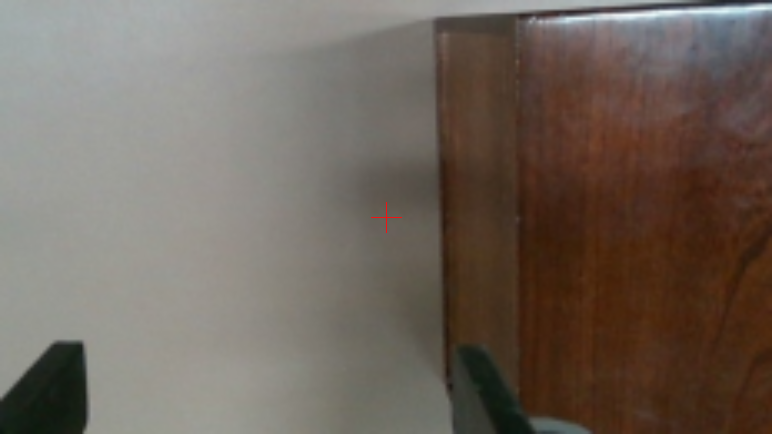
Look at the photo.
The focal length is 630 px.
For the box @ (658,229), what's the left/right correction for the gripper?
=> 210 mm to the right
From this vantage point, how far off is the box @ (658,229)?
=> About 355 mm
